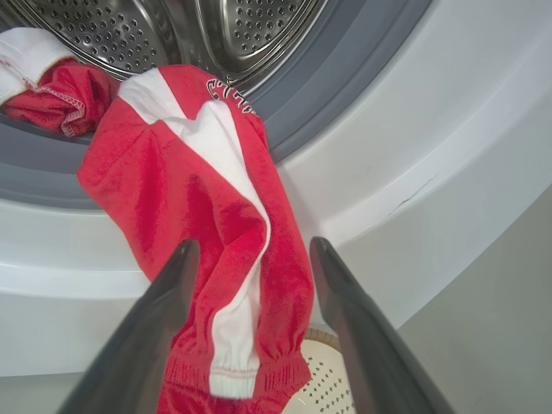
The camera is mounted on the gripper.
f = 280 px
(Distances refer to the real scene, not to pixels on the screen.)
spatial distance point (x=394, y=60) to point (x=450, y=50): 0.027 m.
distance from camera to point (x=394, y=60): 0.154 m.
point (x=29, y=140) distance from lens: 0.180 m.
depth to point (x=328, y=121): 0.174 m.
